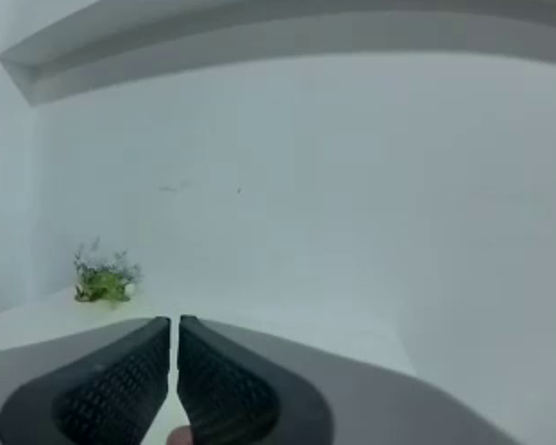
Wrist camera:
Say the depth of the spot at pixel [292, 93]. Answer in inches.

The estimated depth of the spot at pixel [292, 93] from the camera is 20.9 inches.

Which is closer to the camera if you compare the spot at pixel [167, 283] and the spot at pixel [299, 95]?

Of the spot at pixel [167, 283] and the spot at pixel [299, 95], the camera is closer to the spot at pixel [299, 95].

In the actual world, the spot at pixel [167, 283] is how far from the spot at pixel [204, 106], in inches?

The spot at pixel [167, 283] and the spot at pixel [204, 106] are 17.1 inches apart.

